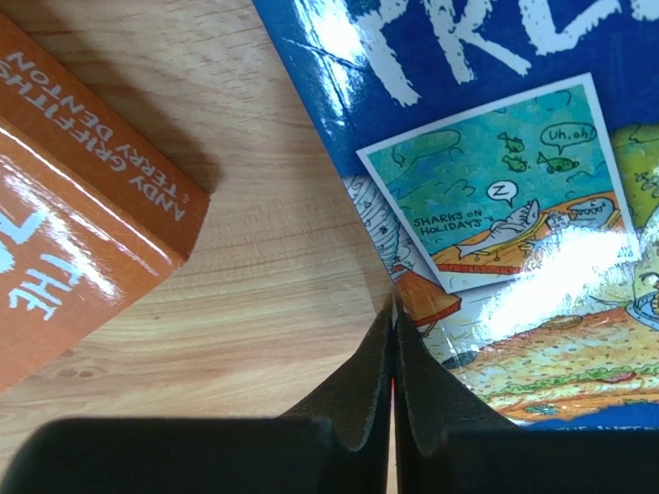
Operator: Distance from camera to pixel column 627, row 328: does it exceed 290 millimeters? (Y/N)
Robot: N
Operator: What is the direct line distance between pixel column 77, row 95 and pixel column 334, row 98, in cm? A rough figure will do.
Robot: 5 centimeters
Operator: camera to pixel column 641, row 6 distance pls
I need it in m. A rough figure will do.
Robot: 0.07 meters
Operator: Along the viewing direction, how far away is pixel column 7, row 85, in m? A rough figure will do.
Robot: 0.09 meters
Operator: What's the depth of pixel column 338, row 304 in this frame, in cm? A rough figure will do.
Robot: 15 centimeters
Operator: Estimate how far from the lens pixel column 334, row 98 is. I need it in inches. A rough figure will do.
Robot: 4 inches
